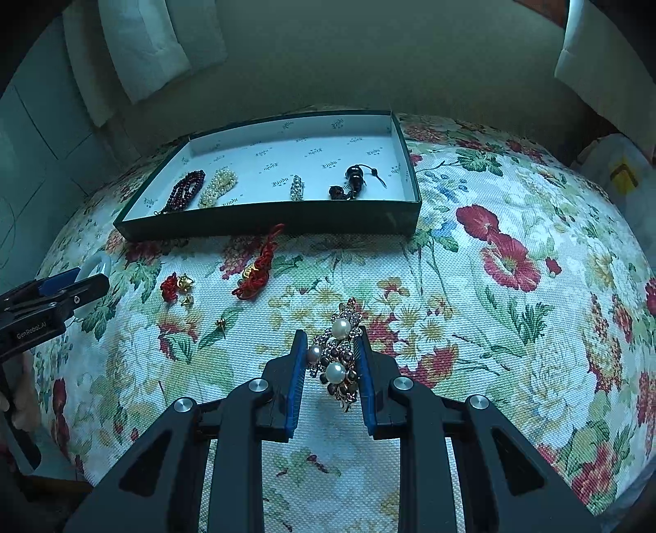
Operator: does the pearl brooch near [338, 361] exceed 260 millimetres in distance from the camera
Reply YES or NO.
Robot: NO
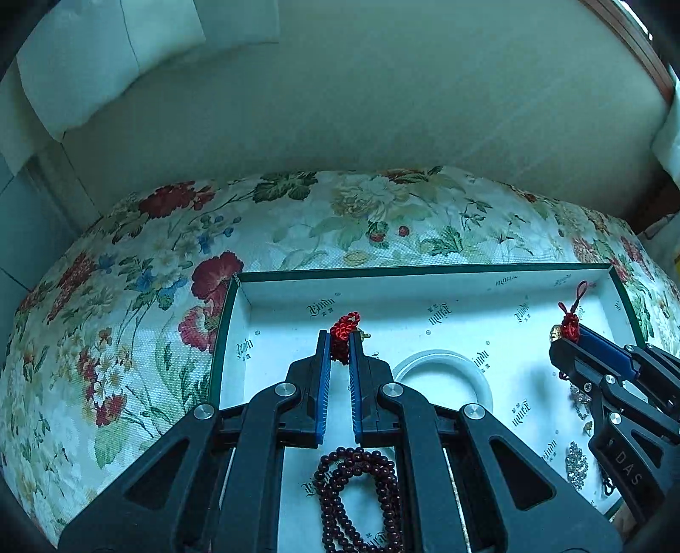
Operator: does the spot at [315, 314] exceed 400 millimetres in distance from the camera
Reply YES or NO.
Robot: NO
